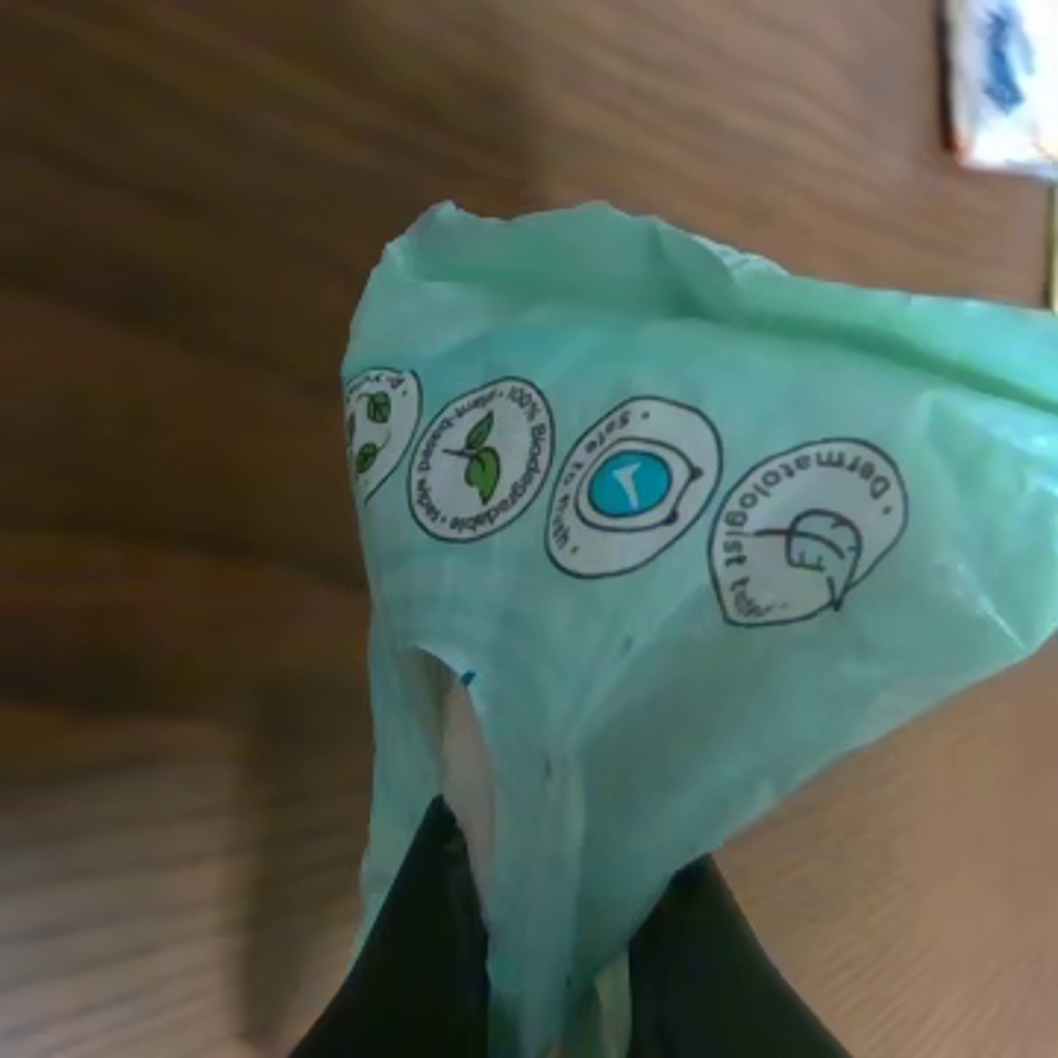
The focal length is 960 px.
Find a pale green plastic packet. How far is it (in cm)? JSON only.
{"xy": [771, 559], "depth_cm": 7.9}
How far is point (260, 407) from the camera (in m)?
0.125
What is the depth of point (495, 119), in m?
0.151
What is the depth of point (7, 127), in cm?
10.2
